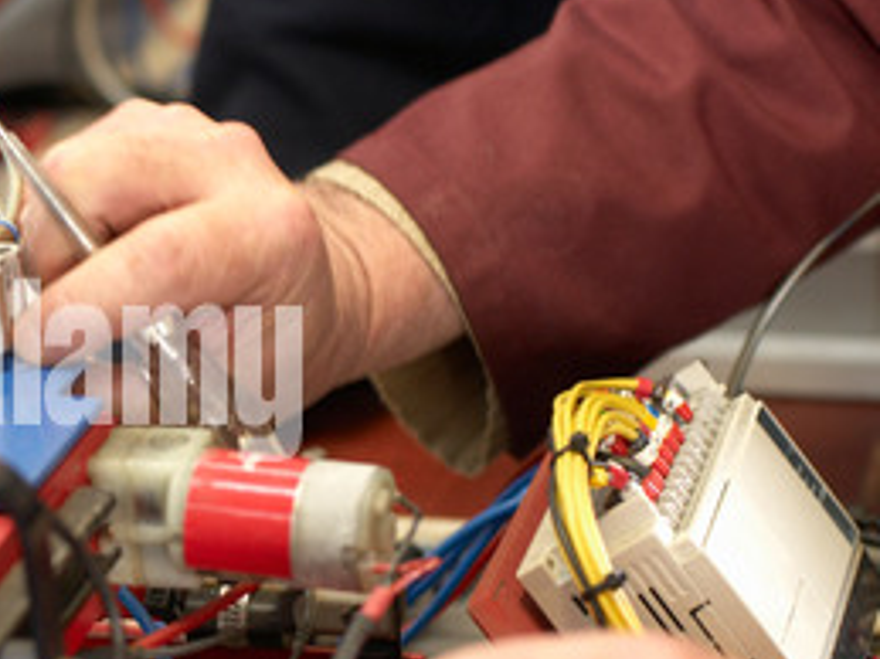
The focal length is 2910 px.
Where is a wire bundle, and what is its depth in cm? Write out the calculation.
Position in the image: (586, 473)
Endpoints: (596, 616), (599, 382)
Span in pixels = √((599 - 596)² + (616 - 382)²) = 234 px
Real span ≈ 6.8 cm
Depth = focal length × real span / span in pixels = 2910 × 6.8 / 234 = 84.6 cm
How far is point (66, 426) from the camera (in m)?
0.80
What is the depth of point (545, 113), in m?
1.04
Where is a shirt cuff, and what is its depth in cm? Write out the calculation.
Position in the image: (443, 371)
Endpoints: (351, 164), (477, 473)
Span in pixels = √((477 - 351)² + (473 - 164)²) = 334 px
Real span ≈ 12.5 cm
Depth = focal length × real span / span in pixels = 2910 × 12.5 / 334 = 108.9 cm
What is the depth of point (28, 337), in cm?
83.9
